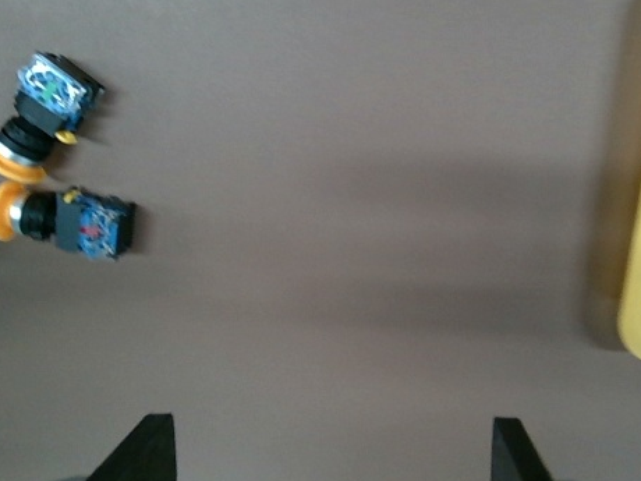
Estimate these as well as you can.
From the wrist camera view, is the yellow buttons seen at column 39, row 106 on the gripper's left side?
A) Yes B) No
A
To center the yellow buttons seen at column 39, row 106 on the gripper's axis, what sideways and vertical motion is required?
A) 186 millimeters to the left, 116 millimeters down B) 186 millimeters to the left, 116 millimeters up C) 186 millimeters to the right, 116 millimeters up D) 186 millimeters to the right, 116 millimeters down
B
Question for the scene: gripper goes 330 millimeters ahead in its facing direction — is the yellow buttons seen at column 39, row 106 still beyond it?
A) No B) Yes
A
